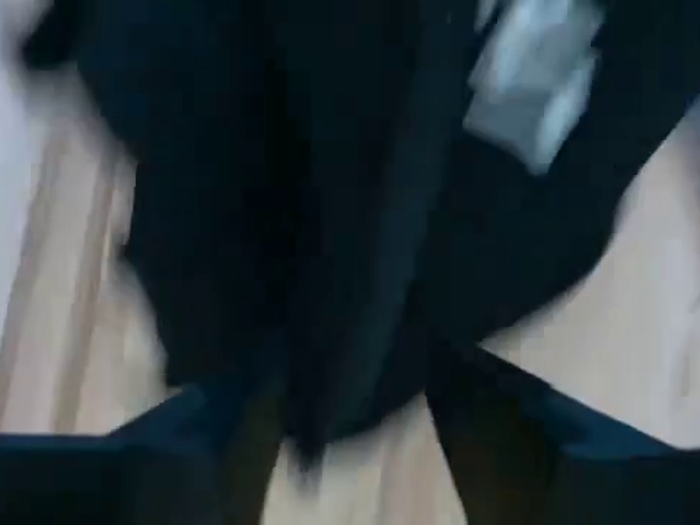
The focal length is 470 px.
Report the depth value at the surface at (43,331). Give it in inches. 12.1
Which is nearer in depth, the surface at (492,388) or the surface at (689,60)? surface at (492,388)
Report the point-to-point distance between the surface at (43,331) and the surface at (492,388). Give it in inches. 13.0
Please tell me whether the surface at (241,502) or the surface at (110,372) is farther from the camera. surface at (110,372)
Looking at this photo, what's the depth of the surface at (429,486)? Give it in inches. 11.7
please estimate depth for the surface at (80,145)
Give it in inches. 12.7
